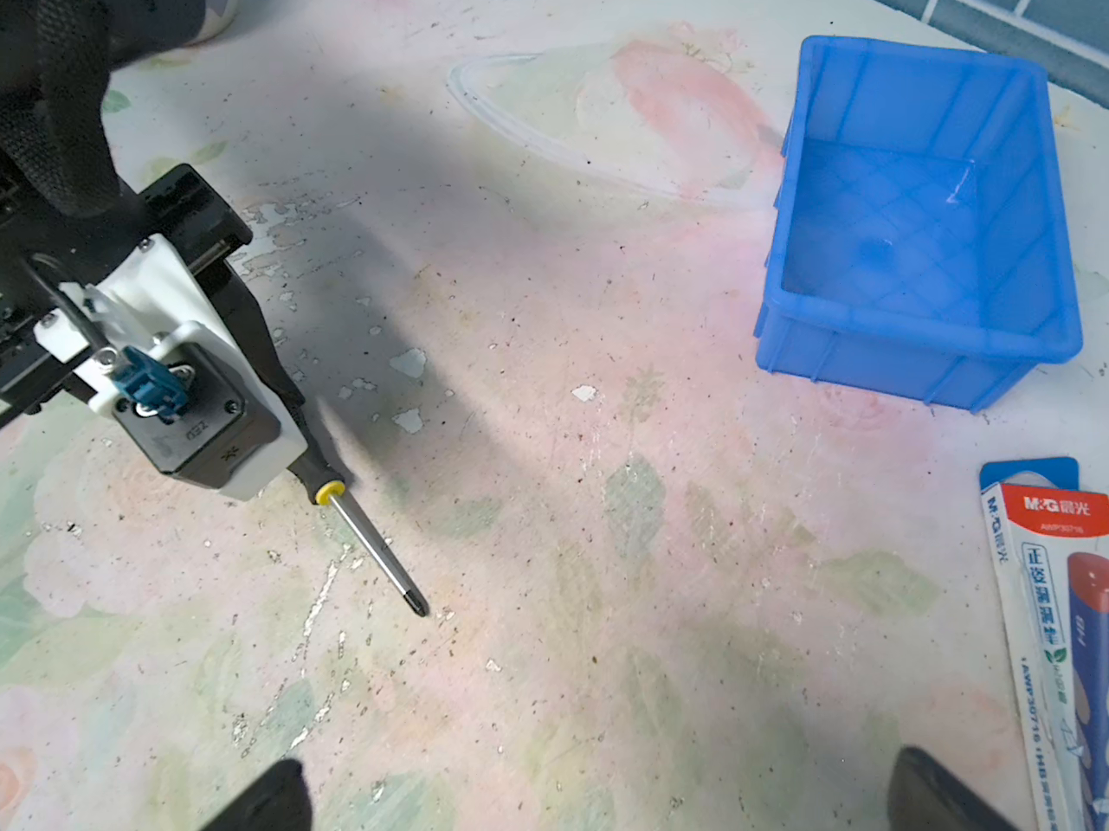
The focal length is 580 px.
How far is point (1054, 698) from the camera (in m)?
0.235
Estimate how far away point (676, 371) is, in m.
0.324
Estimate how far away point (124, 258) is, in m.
0.198
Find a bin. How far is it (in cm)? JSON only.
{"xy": [912, 363], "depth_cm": 28.3}
